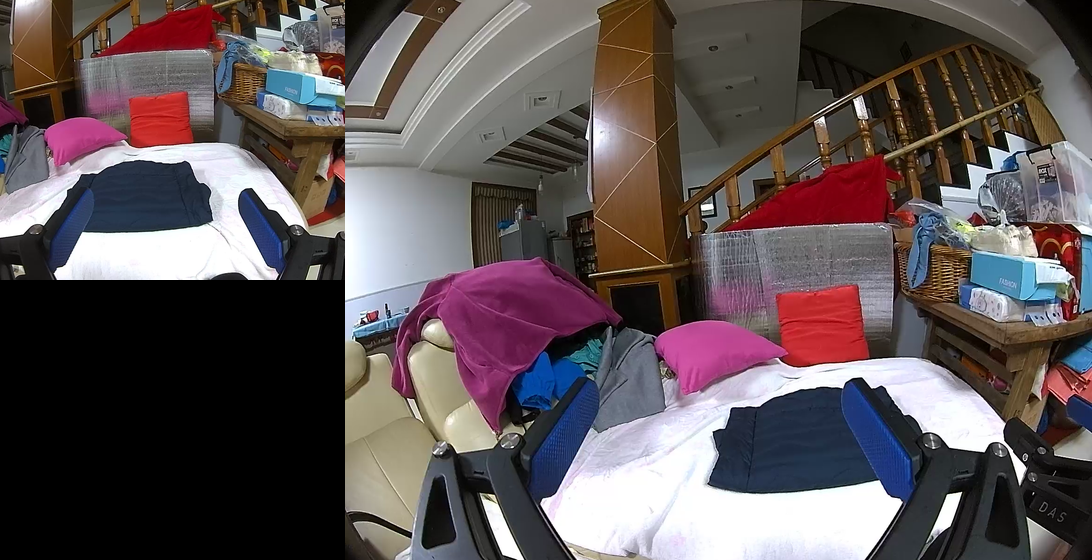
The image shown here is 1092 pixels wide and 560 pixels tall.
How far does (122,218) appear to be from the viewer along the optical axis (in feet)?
1.670

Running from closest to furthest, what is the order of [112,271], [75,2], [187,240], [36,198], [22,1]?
[112,271], [187,240], [36,198], [22,1], [75,2]

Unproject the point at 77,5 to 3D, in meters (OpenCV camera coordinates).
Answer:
(-2.109, -3.024, 3.212)

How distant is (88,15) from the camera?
11.657 feet

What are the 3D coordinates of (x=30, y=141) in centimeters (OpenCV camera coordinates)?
(-77.6, 1.6, 85.4)

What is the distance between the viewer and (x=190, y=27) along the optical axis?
45.39 inches

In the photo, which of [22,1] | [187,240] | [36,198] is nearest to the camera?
[187,240]

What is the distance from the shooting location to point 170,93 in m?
1.306

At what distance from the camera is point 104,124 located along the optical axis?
989mm

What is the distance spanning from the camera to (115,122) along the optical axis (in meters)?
1.377

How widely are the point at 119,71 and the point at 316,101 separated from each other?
1159 mm

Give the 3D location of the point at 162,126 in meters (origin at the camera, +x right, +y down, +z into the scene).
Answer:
(-0.062, -0.084, 1.196)

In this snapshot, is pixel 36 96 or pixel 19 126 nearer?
pixel 19 126

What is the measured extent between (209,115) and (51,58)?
1.144 m

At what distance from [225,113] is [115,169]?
3.162 ft

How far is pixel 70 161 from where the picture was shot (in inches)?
35.25

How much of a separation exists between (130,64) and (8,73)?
4.472 meters

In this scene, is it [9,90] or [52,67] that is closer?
[52,67]

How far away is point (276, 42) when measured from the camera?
123.5 centimetres

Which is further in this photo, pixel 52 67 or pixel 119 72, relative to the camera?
pixel 119 72

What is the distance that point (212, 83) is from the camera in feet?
4.128

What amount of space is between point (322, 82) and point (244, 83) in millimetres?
417

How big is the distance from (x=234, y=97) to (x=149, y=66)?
0.612m
